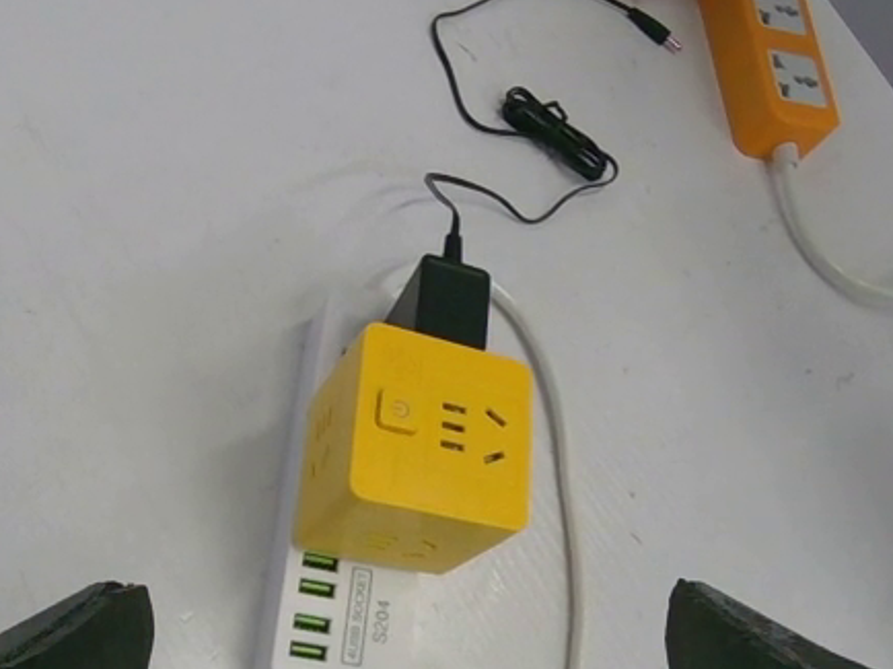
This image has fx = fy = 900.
> So, the black plug near column 449, row 297 or the yellow cube socket near column 418, row 441, which would you say is closer to the gripper's fingertips?
yellow cube socket
> Sideways direction to move the gripper away from the white USB strip near column 336, row 616?
right
> Regarding the picture, is the white USB strip near column 336, row 616 down or up from the yellow cube socket near column 418, row 441?
down
